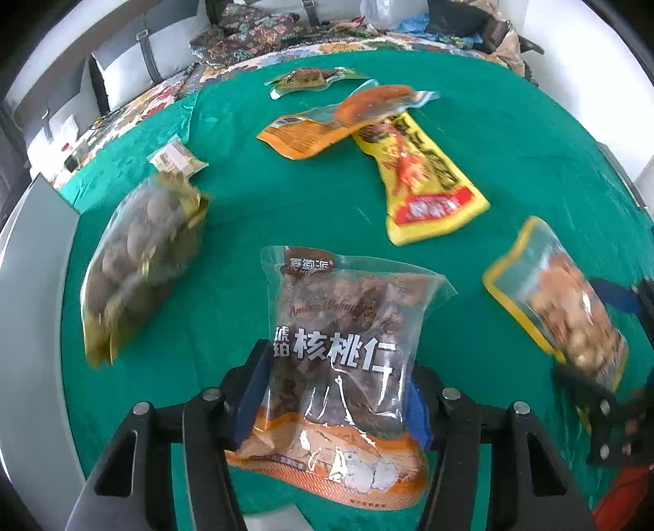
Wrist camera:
Could you estimate how much farther the surface at (146, 157) is from the camera than the surface at (247, 320)? (in centimeters) about 8.6 centimetres
I wonder if the surface at (468, 402) is further away from the camera than the surface at (409, 320). nope
Can you tell if the surface at (365, 197) is more than 9.3 centimetres away from the camera? yep
Estimate how far from the lens the surface at (350, 365) is. (in centimeters) about 9.8 centimetres
How far away from the viewer does the surface at (398, 290) sit? (in centimeters) about 10.8 centimetres
For the log: distance between the surface at (350, 365) and the surface at (398, 290)? (in centimeters) about 3.8 centimetres
